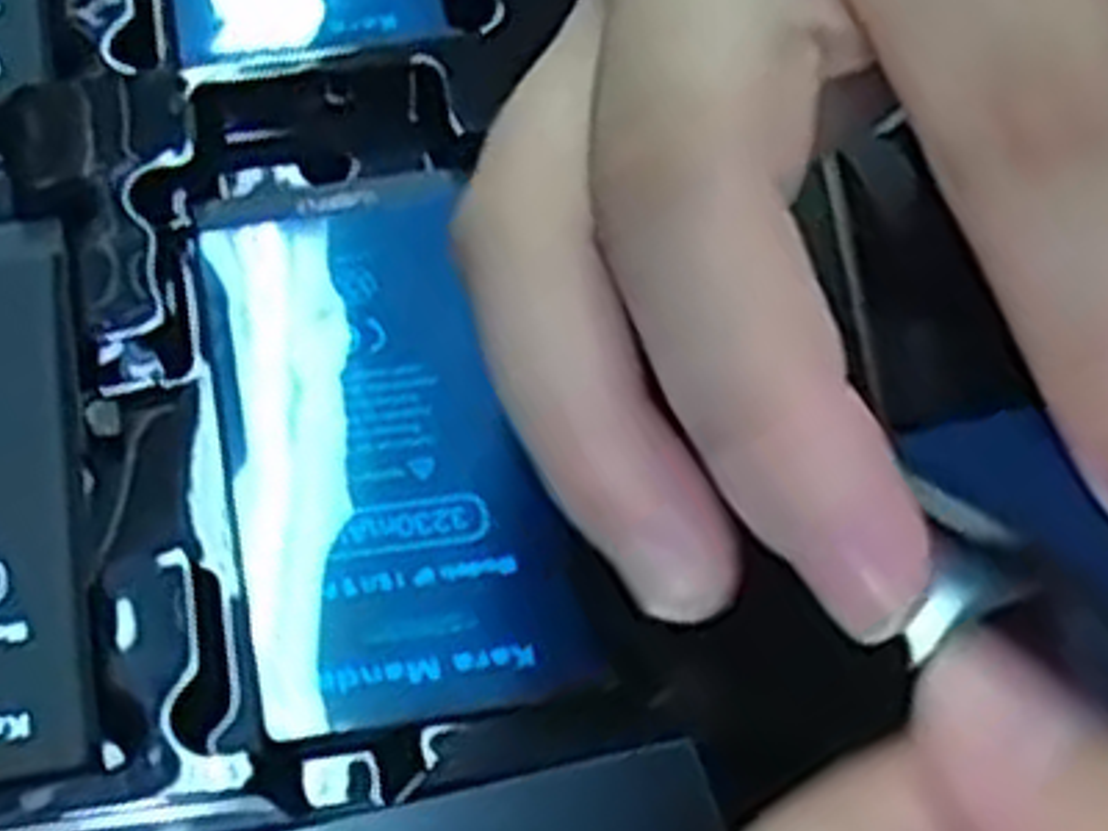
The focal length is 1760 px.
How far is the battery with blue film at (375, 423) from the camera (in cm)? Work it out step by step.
Edges: (346, 186), (437, 721)
True size ≈ 7.3 cm
Size in the image = √((437 − 346)² + (721 − 186)²) = 543 px
Depth = focal length × true size / size in the image = 1760 × 7.3 / 543 = 23.7 cm
